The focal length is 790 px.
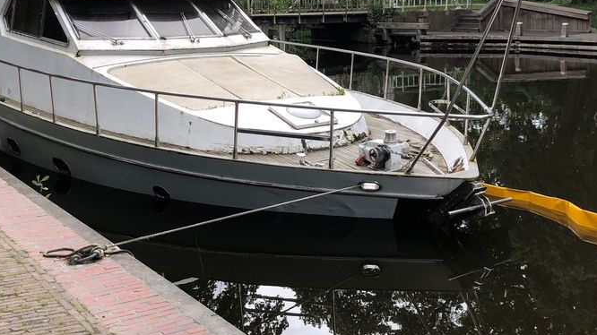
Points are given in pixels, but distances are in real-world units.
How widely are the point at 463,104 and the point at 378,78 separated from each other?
9.10 metres

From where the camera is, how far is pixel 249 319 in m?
7.69

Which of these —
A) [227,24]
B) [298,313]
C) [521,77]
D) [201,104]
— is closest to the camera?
[298,313]

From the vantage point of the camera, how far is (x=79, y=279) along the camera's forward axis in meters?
6.74

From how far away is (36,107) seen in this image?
1211 centimetres

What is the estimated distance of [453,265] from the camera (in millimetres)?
9019

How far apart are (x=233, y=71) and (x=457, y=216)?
3.99 metres

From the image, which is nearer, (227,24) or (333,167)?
(333,167)

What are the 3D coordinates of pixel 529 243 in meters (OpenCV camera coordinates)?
(2.81, 0.92, 9.59)

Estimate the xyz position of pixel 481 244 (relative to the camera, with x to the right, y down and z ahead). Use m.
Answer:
(2.24, 0.95, 9.64)

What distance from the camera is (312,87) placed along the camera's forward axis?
11.1 metres

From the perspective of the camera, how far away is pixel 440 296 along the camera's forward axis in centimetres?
820

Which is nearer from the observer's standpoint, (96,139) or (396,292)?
(396,292)

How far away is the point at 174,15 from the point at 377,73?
15645 mm

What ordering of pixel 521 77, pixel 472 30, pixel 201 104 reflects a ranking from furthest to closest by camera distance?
pixel 472 30 > pixel 521 77 > pixel 201 104

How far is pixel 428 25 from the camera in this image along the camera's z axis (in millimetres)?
35438

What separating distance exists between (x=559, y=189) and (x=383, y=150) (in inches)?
150

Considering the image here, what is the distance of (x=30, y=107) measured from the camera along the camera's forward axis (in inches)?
480

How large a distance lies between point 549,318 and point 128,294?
3.95 meters

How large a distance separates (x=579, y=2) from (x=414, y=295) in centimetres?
3560

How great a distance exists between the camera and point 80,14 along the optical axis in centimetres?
1177

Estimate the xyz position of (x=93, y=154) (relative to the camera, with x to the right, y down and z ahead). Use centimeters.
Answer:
(-285, -18, 1095)
